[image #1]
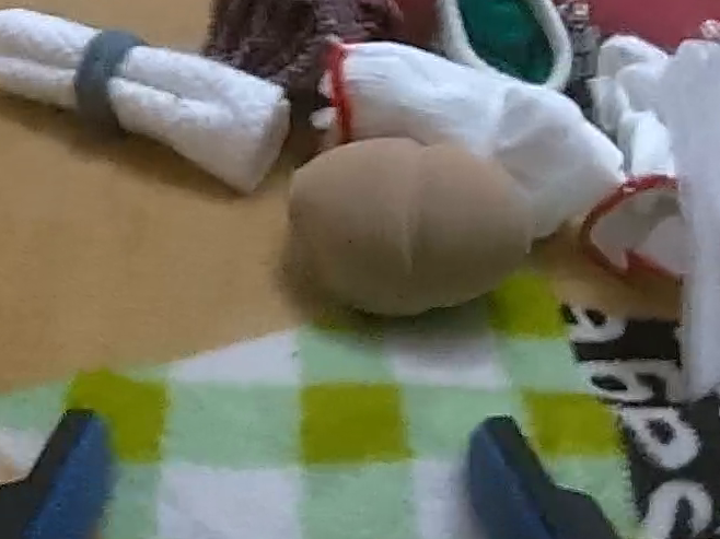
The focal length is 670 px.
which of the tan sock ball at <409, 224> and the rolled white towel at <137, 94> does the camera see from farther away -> rolled white towel
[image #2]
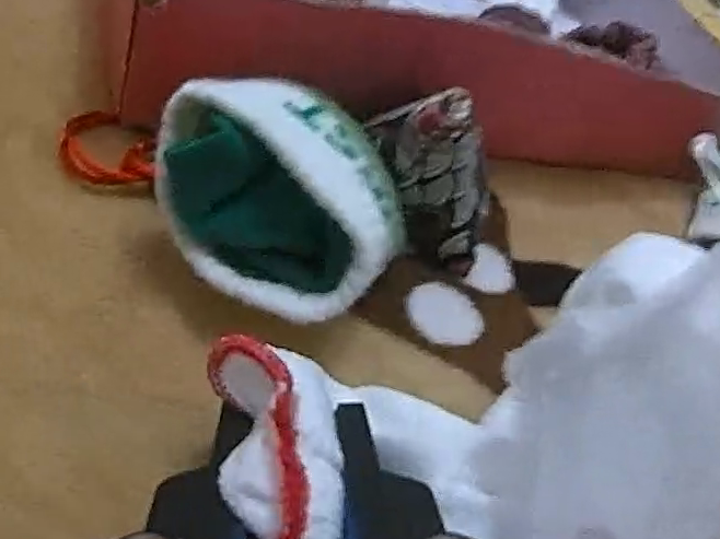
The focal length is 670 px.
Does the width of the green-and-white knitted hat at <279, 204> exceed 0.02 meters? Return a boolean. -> true
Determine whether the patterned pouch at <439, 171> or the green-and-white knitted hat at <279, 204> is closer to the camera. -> green-and-white knitted hat
